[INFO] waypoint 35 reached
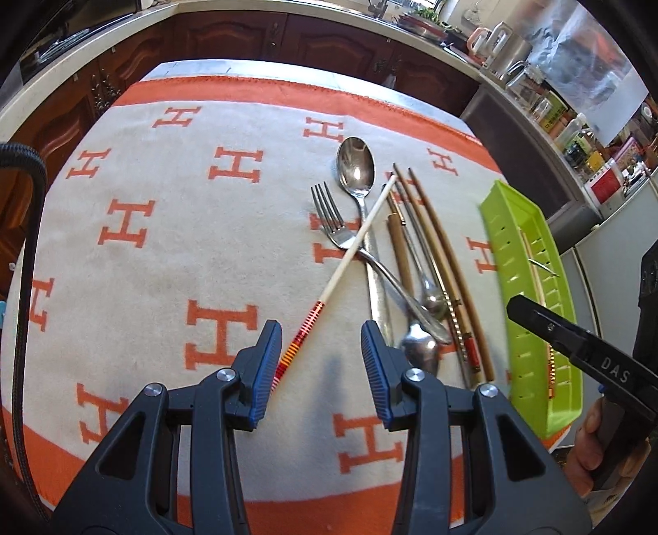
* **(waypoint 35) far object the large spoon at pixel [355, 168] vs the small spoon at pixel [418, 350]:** the large spoon
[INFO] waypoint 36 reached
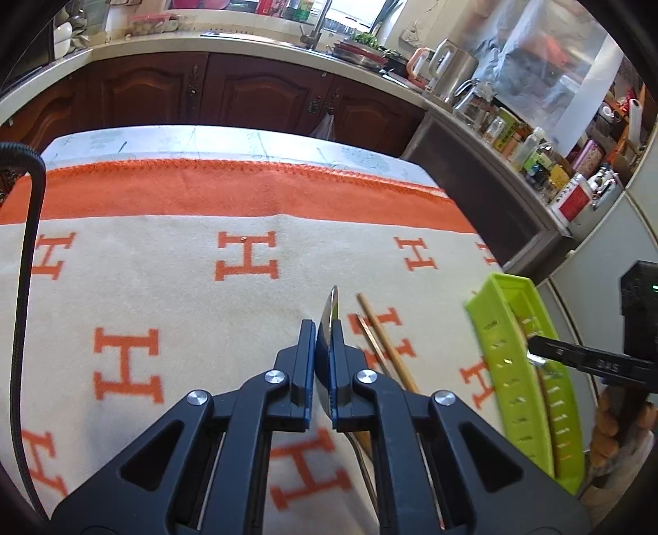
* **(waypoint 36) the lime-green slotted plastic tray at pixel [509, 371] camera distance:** 17cm
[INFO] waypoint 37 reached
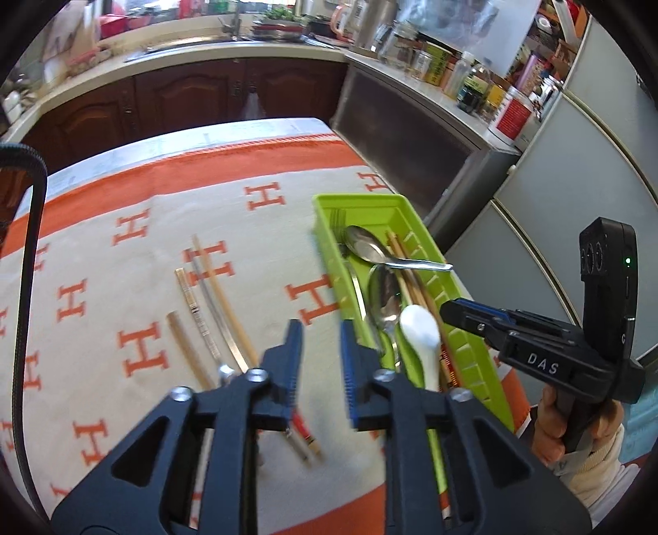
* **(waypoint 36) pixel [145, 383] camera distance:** 10cm
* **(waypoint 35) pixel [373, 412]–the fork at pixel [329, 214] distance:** 15cm
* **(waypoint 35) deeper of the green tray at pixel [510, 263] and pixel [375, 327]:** the green tray at pixel [510, 263]
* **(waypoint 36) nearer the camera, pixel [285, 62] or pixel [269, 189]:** pixel [269, 189]
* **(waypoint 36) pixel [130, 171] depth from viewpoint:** 19cm
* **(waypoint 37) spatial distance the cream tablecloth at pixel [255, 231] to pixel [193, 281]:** 9cm
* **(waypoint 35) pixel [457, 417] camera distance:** 6cm
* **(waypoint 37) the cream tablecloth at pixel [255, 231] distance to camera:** 27cm
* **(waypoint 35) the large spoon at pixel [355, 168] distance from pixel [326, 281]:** 11cm
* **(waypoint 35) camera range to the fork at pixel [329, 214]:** 20cm
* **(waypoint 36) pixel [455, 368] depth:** 18cm
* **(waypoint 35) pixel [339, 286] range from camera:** 18cm
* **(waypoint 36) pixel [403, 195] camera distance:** 34cm
